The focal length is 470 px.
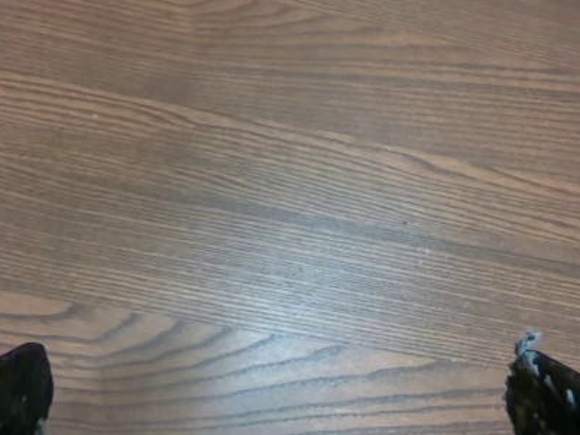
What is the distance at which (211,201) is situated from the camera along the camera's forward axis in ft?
1.133

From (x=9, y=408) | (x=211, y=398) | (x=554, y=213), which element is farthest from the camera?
(x=554, y=213)

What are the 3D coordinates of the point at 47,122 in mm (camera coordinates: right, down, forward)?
(-181, -71, 344)

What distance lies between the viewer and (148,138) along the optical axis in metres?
0.353

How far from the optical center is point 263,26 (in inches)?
15.85

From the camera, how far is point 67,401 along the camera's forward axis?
0.952ft

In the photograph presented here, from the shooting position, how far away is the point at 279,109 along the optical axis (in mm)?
379

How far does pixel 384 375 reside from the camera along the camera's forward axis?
12.91 inches

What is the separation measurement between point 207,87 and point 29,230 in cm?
16.9

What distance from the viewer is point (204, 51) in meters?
0.385

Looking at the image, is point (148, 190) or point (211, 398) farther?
point (148, 190)

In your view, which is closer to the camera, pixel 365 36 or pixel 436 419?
pixel 436 419

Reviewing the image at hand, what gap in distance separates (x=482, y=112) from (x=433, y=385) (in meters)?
0.236

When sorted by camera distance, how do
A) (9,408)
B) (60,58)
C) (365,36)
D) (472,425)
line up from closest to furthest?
1. (9,408)
2. (472,425)
3. (60,58)
4. (365,36)

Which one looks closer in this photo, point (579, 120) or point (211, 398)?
point (211, 398)

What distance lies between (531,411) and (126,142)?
0.323 meters

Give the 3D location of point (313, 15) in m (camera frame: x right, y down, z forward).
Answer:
(0.021, -0.181, 0.415)

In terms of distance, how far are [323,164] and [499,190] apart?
0.493ft

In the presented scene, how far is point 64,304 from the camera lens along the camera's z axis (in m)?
0.307

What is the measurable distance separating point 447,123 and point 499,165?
56 millimetres

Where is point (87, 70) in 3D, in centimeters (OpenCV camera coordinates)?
(-15.9, -11.6, 36.2)

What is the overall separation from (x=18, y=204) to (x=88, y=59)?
12.7 cm

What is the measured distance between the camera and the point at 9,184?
0.325 meters
